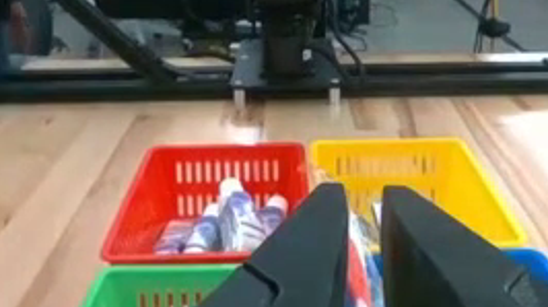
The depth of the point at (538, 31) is 446 centimeters.
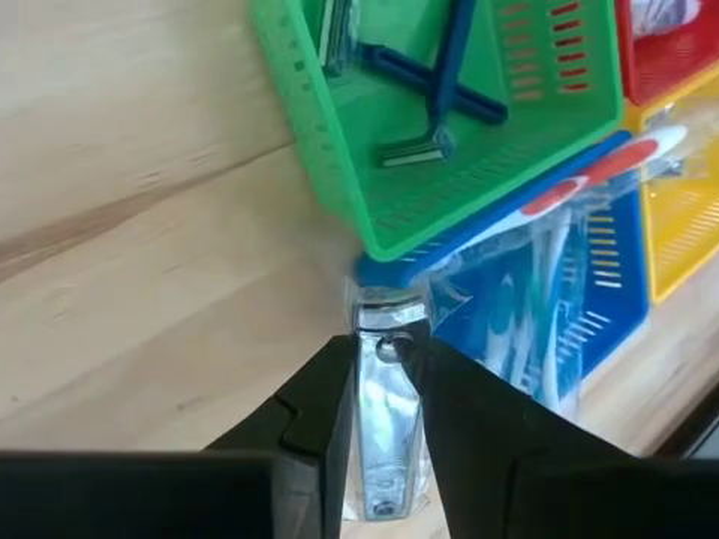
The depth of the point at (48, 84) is 16 centimeters.
